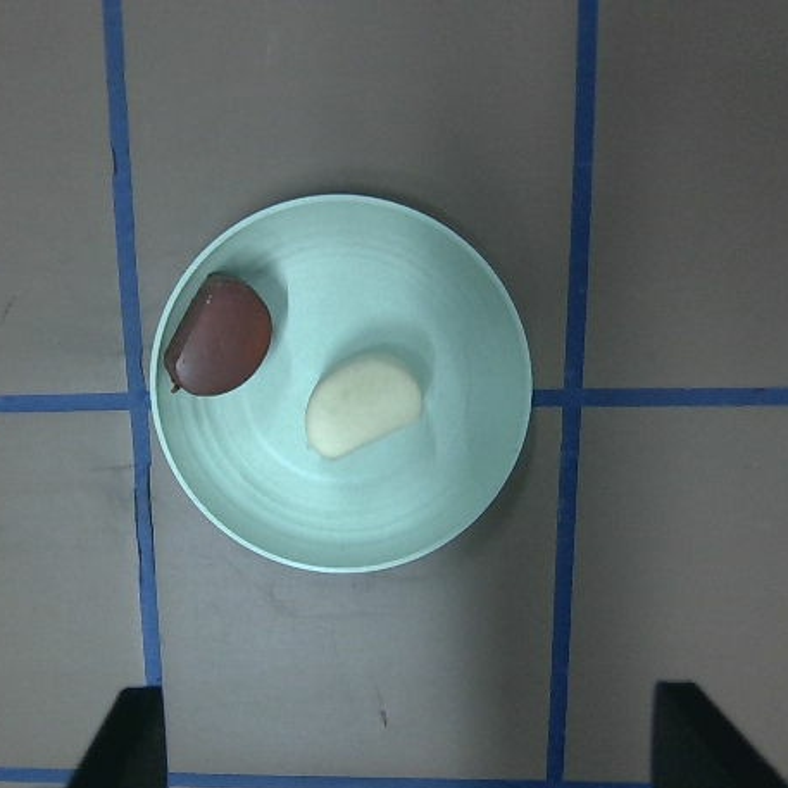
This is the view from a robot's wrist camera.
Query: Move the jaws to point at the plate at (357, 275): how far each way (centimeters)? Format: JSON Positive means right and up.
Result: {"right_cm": 0, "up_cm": 10}
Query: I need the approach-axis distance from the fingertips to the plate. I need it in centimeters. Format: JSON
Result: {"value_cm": 28}
